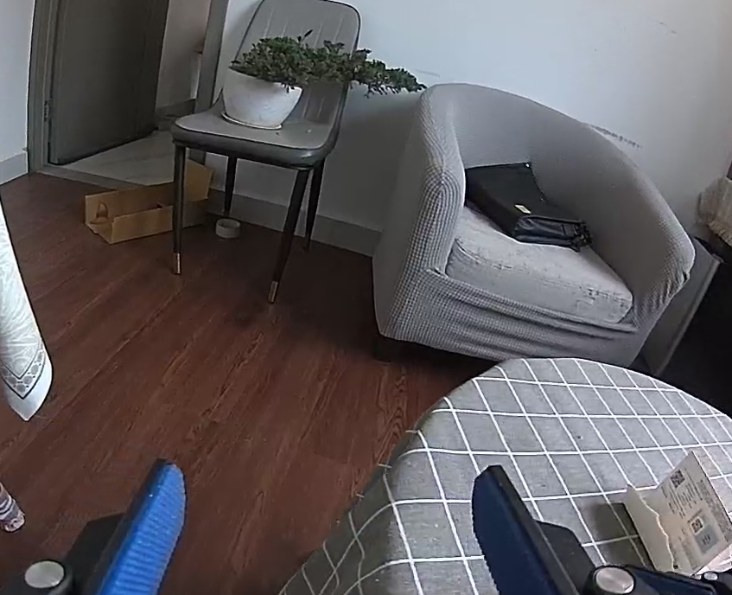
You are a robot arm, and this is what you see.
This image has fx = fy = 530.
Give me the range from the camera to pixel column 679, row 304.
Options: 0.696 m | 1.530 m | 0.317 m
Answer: 1.530 m
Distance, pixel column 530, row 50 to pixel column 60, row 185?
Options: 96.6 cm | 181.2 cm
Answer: 181.2 cm
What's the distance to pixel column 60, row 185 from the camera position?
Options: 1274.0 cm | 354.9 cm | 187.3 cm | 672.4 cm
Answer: 187.3 cm
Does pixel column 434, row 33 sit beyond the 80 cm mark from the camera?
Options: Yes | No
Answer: Yes
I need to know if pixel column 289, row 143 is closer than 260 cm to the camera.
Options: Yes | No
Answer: Yes
